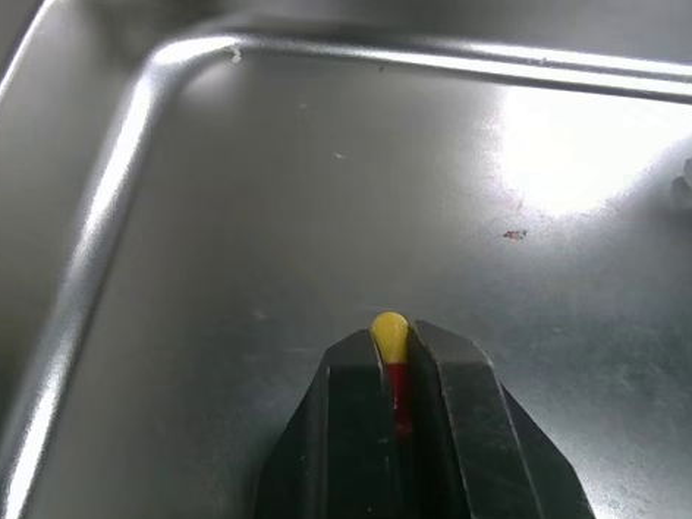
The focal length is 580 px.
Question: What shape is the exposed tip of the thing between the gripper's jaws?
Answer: Rounded, like a dome

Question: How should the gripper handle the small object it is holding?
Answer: Keep a light, steady grip so that it is neither crushed nor dropped.

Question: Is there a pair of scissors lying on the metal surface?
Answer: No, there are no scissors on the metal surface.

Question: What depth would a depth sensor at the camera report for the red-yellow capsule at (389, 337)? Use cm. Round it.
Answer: 10

